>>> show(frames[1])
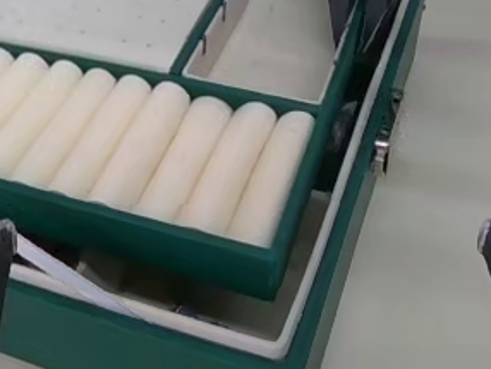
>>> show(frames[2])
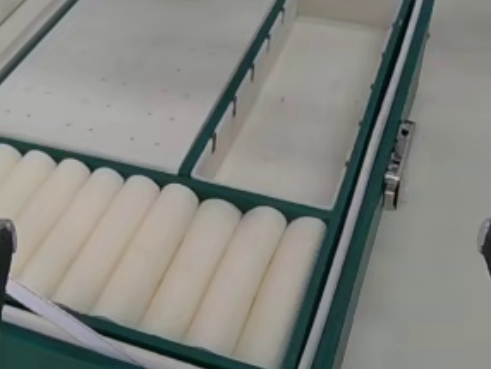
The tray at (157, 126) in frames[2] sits 25.2 centimeters from the camera.
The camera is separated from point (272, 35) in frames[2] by 29.1 centimeters.
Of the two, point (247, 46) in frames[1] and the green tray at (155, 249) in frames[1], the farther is point (247, 46) in frames[1].
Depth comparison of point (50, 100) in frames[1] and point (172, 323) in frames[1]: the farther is point (50, 100) in frames[1].
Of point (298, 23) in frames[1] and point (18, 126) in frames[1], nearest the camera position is point (18, 126) in frames[1].
